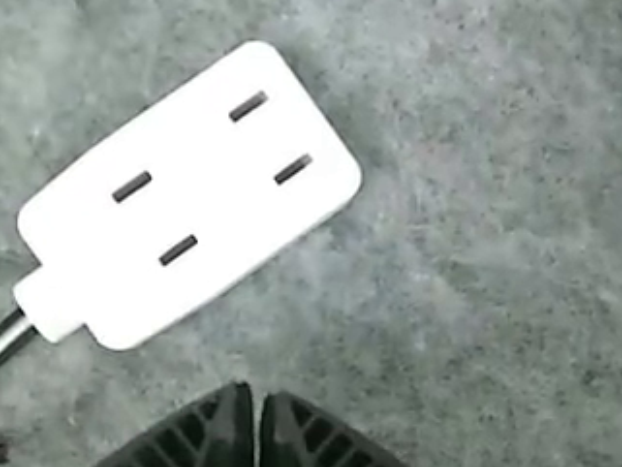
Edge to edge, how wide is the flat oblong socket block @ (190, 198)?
31mm
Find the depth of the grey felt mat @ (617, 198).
168mm
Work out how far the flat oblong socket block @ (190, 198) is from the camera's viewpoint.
140mm
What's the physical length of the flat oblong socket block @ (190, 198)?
58mm
